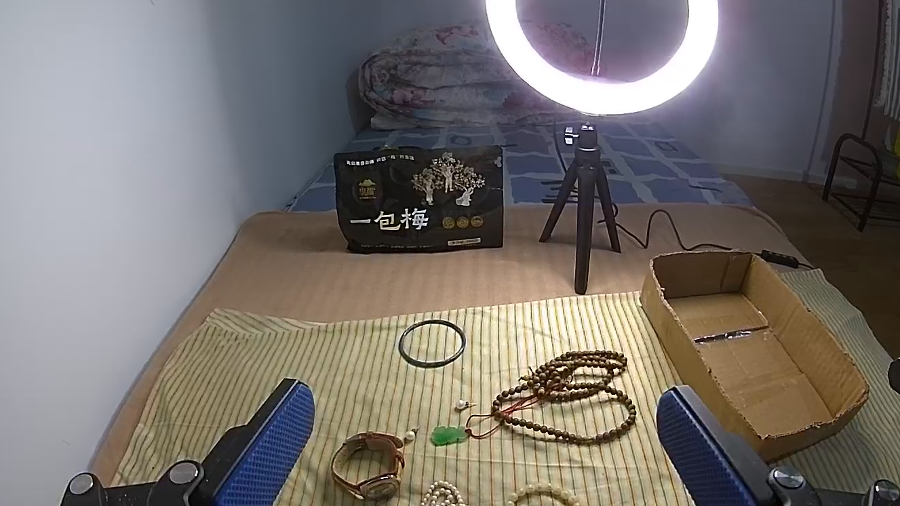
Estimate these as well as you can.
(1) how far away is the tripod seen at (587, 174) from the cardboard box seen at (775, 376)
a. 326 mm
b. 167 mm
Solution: a. 326 mm
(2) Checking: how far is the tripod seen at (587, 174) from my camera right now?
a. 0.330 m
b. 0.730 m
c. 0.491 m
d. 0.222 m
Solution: c. 0.491 m
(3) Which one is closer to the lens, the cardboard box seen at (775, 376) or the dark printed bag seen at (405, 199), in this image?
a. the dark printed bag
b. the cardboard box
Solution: b. the cardboard box
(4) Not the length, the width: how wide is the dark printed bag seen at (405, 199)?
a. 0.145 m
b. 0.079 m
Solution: a. 0.145 m
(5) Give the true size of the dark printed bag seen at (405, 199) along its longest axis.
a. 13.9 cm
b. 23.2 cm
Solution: b. 23.2 cm
